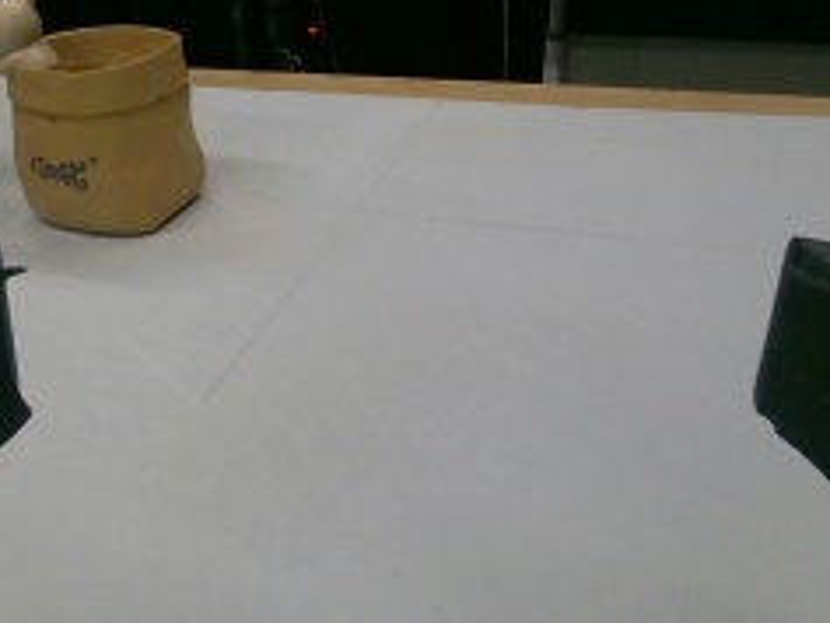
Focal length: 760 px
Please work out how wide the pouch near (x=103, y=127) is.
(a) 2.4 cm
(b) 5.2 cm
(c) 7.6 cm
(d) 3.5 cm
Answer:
(c) 7.6 cm
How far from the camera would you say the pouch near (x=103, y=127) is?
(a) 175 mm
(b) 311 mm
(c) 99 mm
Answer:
(b) 311 mm
